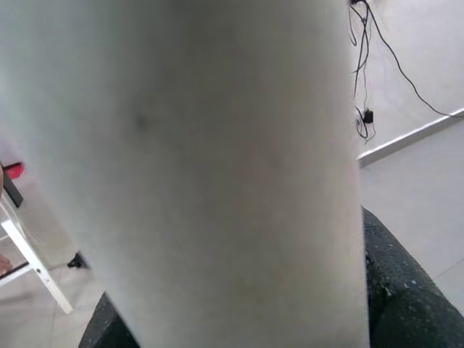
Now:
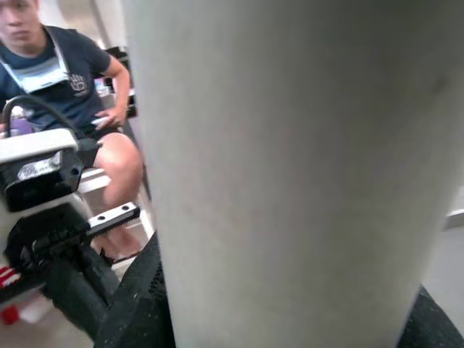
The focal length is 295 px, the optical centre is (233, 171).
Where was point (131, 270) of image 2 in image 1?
on the gripper
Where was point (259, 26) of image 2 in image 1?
out of view
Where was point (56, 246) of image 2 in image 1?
out of view
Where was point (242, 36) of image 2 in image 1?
out of view
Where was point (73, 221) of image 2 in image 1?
out of view
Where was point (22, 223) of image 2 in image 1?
out of view
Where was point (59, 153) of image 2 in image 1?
out of view
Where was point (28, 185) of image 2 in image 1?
out of view
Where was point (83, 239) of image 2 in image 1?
out of view
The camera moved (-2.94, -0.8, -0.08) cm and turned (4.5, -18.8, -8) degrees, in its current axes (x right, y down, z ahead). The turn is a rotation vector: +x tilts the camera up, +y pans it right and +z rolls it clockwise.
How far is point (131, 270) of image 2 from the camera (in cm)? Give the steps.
Match in image 1: it moves with the camera, so can't triangulate
Depth: about 6.9 cm
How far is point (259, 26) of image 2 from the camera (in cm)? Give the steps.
Match in image 1: out of view, so can't triangulate
Depth: about 4.1 cm
